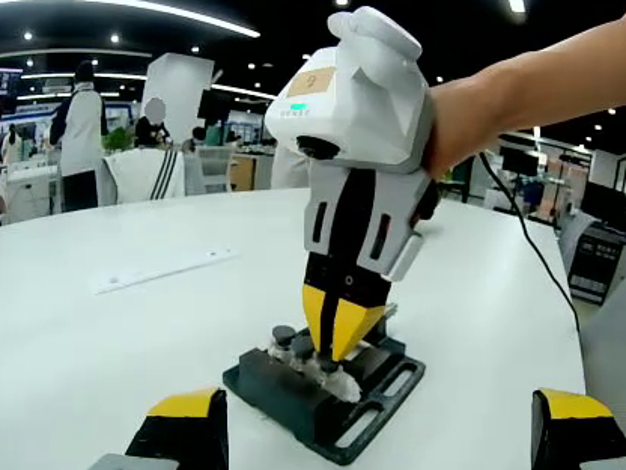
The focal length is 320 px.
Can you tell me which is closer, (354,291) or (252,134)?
(354,291)

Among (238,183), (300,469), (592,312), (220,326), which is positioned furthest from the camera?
(238,183)

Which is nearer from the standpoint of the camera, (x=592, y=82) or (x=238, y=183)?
(x=592, y=82)

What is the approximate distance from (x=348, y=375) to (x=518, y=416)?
0.564 feet

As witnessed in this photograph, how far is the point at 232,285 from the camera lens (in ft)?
1.505

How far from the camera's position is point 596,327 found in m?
0.312

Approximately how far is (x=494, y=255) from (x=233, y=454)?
2.605 feet

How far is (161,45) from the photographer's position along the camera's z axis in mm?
4750

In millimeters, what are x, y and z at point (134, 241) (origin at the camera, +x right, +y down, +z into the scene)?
(-384, 7, 605)

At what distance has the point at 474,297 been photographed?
47.9 centimetres

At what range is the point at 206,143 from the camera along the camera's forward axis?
3946mm

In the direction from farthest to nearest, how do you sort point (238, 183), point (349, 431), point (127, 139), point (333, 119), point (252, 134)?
point (252, 134) → point (238, 183) → point (127, 139) → point (349, 431) → point (333, 119)

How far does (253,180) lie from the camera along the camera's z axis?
17.081 feet

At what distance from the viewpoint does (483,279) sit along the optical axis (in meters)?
0.569

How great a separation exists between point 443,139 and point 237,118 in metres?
6.710

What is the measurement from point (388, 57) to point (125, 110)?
269.16 inches

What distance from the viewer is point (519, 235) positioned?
1.093 metres

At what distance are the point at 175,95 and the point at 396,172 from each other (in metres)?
6.293

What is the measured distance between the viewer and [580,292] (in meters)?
2.186

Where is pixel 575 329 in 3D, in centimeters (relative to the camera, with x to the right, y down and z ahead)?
(41.6, 14.8, 36.6)

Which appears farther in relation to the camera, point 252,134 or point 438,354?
point 252,134

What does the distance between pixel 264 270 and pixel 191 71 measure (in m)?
6.220

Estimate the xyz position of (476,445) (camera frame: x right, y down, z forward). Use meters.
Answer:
(0.123, 0.169, 0.189)
